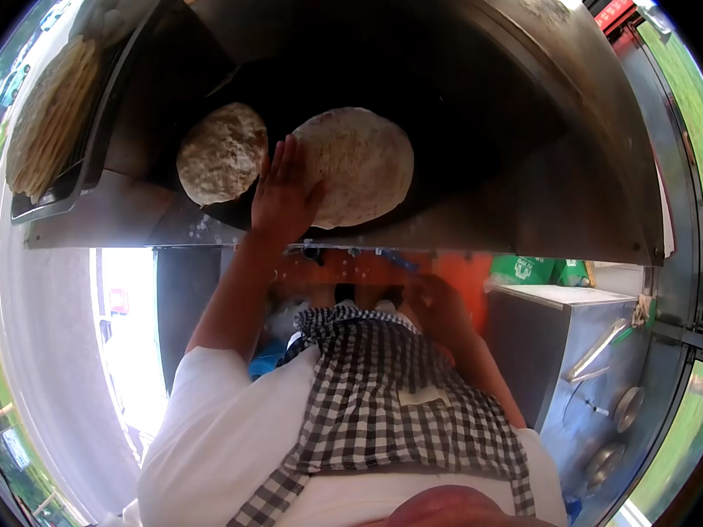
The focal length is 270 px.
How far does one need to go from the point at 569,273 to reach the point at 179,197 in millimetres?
1763

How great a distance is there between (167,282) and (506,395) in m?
0.797

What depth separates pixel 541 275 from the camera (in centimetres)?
137.3

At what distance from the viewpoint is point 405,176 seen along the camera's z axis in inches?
16.89

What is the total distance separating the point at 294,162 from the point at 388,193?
15.8 cm

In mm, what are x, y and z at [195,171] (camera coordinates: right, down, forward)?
(-299, -183, 441)

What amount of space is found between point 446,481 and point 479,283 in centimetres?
145.7

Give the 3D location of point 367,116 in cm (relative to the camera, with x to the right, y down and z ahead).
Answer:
(3.0, -25.8, 42.5)

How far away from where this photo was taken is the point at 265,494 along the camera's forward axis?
120mm

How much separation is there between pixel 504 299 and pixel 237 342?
3.722 ft

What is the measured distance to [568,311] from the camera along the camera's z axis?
620mm

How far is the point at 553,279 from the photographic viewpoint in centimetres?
131.3

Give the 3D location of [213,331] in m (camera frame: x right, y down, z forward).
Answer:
(-0.187, 0.090, 0.324)

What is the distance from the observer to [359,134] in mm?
426

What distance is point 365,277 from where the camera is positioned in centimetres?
119.9

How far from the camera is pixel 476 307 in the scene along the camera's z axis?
4.891 feet

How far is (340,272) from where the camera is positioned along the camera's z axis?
1219 mm
